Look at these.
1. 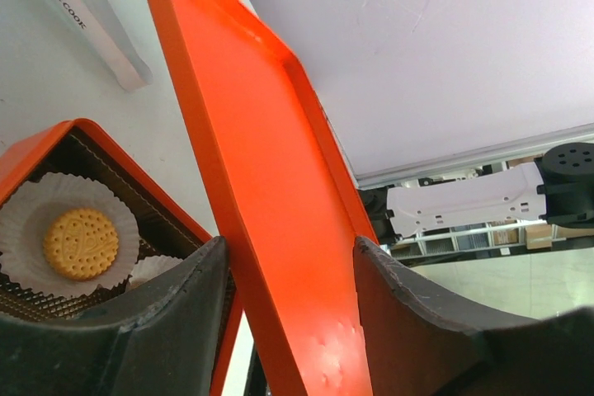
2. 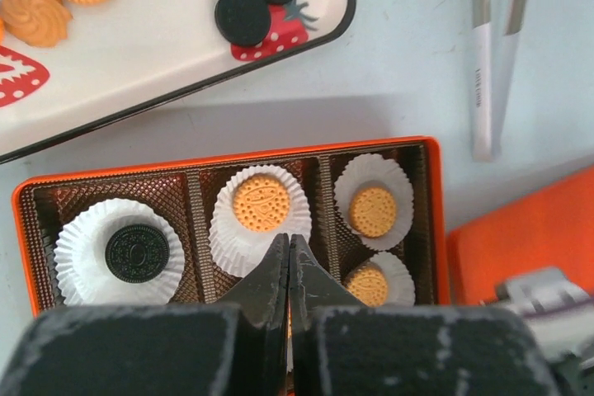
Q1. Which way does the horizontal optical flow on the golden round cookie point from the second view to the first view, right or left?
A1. left

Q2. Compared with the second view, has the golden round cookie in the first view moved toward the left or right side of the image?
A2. left

